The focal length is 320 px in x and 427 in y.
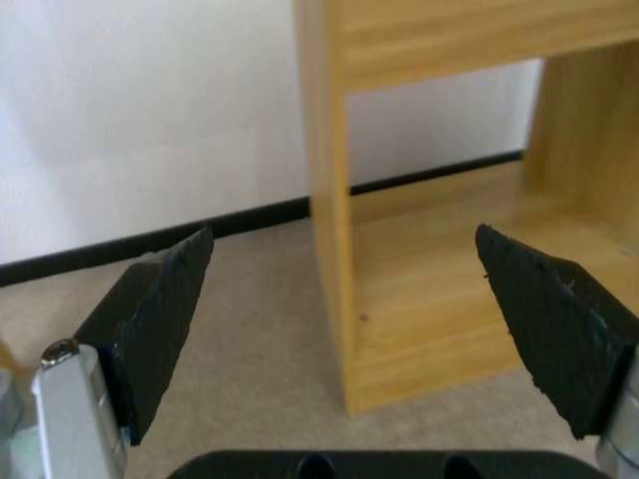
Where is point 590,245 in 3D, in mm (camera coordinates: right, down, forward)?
(512, 14, 599)

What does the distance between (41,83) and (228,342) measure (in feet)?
1.91

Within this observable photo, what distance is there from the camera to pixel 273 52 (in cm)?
72.6

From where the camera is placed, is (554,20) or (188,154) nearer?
(554,20)

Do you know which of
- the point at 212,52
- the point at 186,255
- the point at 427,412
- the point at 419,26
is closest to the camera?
the point at 186,255

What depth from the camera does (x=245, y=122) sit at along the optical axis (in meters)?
0.79

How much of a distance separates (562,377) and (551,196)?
2.661 feet

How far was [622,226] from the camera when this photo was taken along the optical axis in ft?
2.05

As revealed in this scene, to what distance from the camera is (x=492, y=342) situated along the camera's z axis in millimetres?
500

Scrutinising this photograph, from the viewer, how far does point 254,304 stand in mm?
772

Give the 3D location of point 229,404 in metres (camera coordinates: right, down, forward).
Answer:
(-0.170, 0.239, 0.601)

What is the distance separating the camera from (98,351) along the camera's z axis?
2.64 inches

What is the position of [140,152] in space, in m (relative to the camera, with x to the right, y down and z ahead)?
(-0.443, -0.155, 0.788)

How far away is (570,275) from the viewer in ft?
0.28

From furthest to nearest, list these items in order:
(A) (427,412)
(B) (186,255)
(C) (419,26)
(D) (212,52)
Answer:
(D) (212,52)
(A) (427,412)
(C) (419,26)
(B) (186,255)

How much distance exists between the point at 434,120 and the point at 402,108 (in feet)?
0.32

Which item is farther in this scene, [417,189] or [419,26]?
[417,189]

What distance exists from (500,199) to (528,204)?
5.9 centimetres

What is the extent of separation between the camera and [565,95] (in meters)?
0.72

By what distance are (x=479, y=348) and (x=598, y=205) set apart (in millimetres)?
421

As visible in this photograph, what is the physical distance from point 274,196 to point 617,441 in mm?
848

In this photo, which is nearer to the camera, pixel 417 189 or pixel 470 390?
pixel 470 390

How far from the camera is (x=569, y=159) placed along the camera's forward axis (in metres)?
0.73
